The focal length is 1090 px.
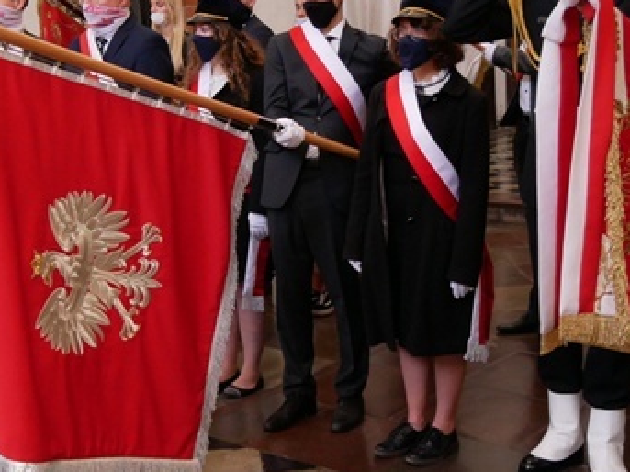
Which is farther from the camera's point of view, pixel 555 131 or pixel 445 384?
pixel 445 384

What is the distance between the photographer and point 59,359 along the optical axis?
301 centimetres

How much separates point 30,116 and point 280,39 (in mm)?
1309

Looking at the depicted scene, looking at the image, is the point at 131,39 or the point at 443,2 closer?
the point at 443,2

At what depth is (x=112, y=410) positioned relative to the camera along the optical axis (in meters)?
3.18

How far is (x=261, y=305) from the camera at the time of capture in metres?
4.37

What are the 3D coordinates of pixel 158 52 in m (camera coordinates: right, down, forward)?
(-0.61, -0.72, 4.21)

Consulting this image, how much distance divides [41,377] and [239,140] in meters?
0.97

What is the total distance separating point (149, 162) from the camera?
3.20 m

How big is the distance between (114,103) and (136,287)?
0.54 m

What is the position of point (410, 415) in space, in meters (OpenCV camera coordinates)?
(0.33, 0.63, 3.88)

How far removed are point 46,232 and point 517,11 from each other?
165cm

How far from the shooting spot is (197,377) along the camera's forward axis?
11.0ft

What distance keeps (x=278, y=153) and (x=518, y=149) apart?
71.5 inches

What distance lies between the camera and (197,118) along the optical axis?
131 inches

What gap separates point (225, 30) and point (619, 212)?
5.89 ft

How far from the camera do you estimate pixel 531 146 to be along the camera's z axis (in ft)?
13.5

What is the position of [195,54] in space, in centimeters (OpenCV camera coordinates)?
(-48, -73, 431)

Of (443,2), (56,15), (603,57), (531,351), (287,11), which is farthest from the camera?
(287,11)

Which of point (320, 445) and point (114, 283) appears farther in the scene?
point (320, 445)

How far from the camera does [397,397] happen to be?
4413mm

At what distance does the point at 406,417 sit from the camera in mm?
4149

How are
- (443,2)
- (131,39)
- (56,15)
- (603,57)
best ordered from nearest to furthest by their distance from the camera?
(603,57) < (443,2) < (131,39) < (56,15)
